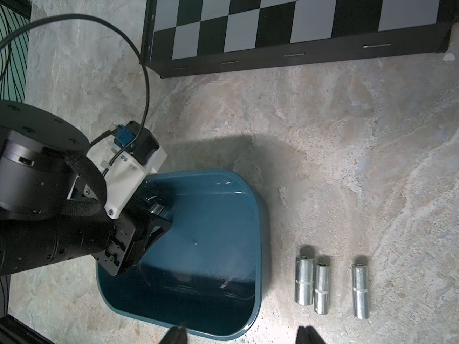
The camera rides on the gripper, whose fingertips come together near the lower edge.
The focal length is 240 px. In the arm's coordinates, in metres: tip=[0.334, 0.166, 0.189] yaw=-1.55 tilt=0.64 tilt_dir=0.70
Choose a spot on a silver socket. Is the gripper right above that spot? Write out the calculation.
Silver socket: pixel (302, 263)
Spot straight below the gripper: (307, 259)
Error right in the image: about -0.004 m
Error up in the image: about -0.004 m
Image right, in the arm's axes = (cos(yaw), sin(yaw)) = (cos(-1.55), sin(-1.55)) = (0.021, -1.000)
Image up, in the arm's axes = (-sin(yaw), cos(yaw)) = (1.000, 0.021)
Move = error right * image right + error up * image up = -0.004 * (0.021, -1.000) + (-0.004) * (1.000, 0.021) = (-0.004, 0.004) m
Target = tip + move = (0.334, 0.166) + (-0.004, 0.004) = (0.330, 0.170) m
Distance to move = sqrt((-0.004)^2 + 0.004^2) = 0.006 m
Lined up (within 0.02 m)? 0.006 < 0.02, so yes
